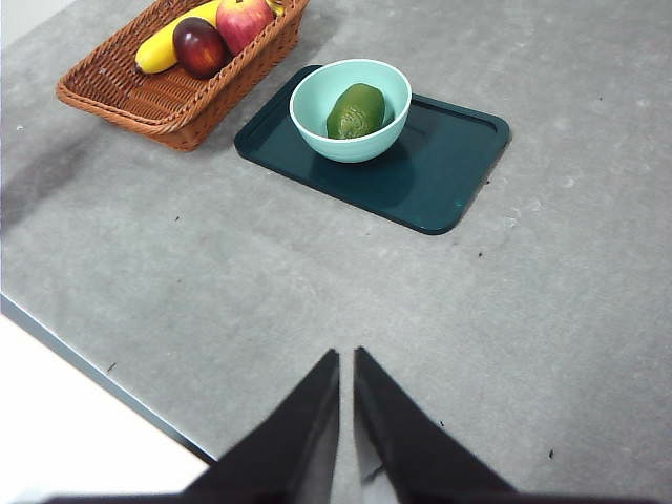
<question>the depth at the spot at <583, 240>?
1) 412 mm
2) 221 mm</question>
<answer>1</answer>
<question>I want to know how far the tray near <441, 168> is from the camera.
1) 219 mm
2) 473 mm</question>
<answer>2</answer>
<question>Can you tell me which is farther away, the spot at <273, 247> or the spot at <420, 465>?
1) the spot at <420, 465>
2) the spot at <273, 247></question>
<answer>2</answer>
<question>Not the pixel distance, the real one: how far is the tray near <441, 168> from the teal bowl near <353, 148>?
1) 95 mm
2) 197 mm</question>
<answer>1</answer>
